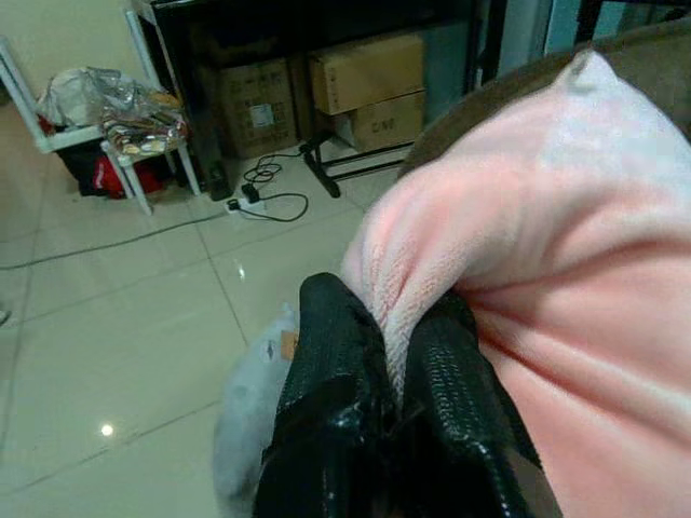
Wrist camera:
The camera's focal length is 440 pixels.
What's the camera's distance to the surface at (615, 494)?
8.6 cm
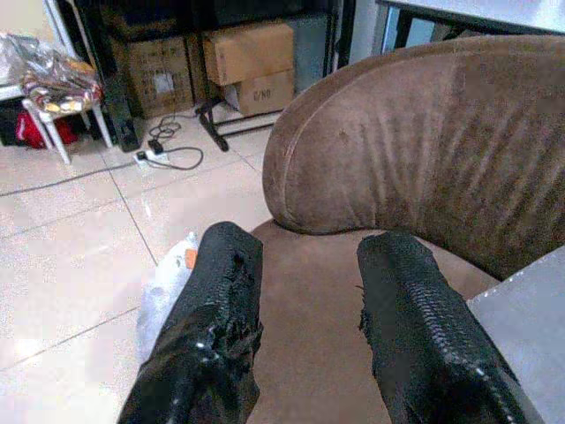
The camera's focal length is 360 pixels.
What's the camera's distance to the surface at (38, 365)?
93.3 cm
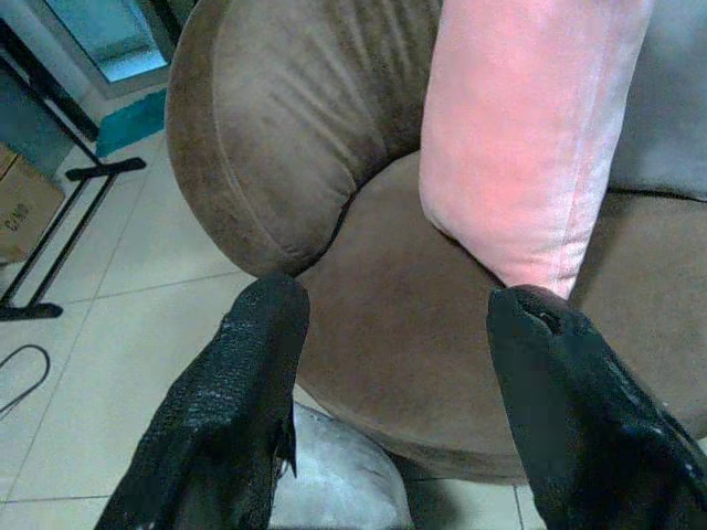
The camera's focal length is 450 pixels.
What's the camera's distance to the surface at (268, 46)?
59.8 cm
